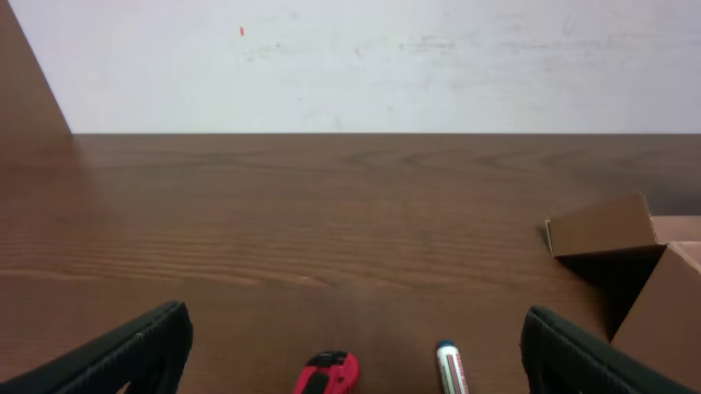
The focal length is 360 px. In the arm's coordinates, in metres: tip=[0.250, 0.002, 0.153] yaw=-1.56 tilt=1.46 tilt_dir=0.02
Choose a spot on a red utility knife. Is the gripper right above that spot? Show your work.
Red utility knife: at (330, 375)
Spot straight below the gripper: below the picture
Gap right in the picture ≈ -0.018 m
Gap up in the picture ≈ 0.075 m
Picture right, in the arm's axes = (cos(yaw), sin(yaw)) = (cos(-1.56), sin(-1.56)) = (0.011, -1.000)
Picture up, in the arm's axes = (-sin(yaw), cos(yaw)) = (1.000, 0.011)
Move = gap right * picture right + gap up * picture up = -0.018 * (0.011, -1.000) + 0.075 * (1.000, 0.011) = (0.075, 0.019) m
Target = tip + move = (0.250, 0.002) + (0.075, 0.019) = (0.325, 0.021) m
Distance to move = sqrt(0.075^2 + 0.019^2) = 0.077 m
Lined up (within 0.02 m)? 0.077 >= 0.02, so no
